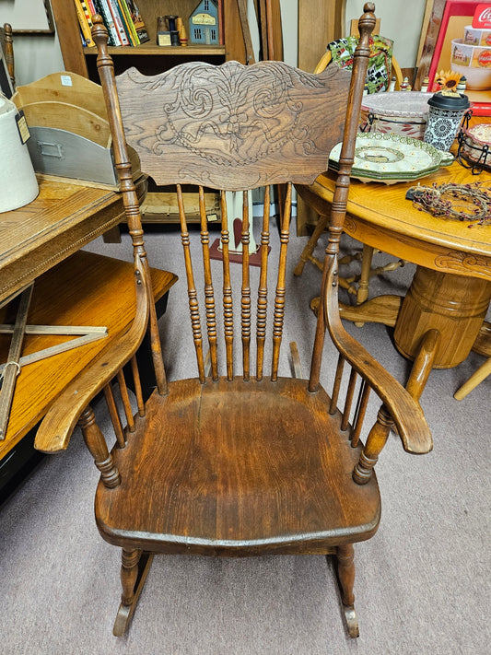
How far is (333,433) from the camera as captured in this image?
1.01m

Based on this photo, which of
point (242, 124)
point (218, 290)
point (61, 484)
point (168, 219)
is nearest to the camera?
point (242, 124)

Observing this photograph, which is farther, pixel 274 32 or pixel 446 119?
pixel 274 32

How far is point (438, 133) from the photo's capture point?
1.37 metres

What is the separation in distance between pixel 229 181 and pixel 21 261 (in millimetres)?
510

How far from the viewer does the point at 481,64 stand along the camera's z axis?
1.74m

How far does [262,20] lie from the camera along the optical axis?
7.07ft

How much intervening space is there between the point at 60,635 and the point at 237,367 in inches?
41.7

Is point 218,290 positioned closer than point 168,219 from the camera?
Yes

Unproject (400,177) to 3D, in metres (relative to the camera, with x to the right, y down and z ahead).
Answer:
(0.44, -0.43, 1.25)

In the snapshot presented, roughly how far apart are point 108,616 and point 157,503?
0.53 m

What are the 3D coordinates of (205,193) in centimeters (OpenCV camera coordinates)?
(-26, -88, 287)

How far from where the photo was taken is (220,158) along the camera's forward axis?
1.00 m

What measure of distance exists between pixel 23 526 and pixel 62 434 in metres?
0.83

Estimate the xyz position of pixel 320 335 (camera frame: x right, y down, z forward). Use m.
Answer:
(0.18, 0.02, 1.07)

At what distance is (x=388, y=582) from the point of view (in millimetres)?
1212

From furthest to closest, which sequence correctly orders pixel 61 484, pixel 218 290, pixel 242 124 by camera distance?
pixel 218 290, pixel 61 484, pixel 242 124

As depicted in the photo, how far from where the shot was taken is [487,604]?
3.81ft

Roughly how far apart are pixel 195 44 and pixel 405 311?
1.81 meters

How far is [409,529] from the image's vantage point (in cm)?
132

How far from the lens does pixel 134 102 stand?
917 mm

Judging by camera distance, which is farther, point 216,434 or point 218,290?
point 218,290

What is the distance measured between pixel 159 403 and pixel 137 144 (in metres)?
0.61
